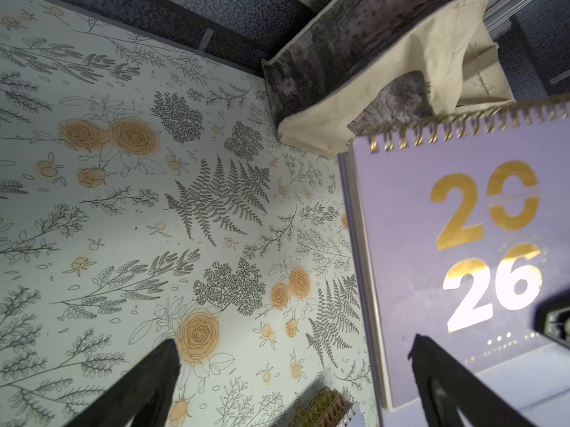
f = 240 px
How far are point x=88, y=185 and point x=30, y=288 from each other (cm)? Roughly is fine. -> about 8 centimeters
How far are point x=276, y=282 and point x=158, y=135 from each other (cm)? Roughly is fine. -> about 21 centimeters
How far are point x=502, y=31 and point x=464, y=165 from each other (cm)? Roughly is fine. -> about 71 centimeters
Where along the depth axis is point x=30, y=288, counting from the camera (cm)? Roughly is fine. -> about 17 centimeters
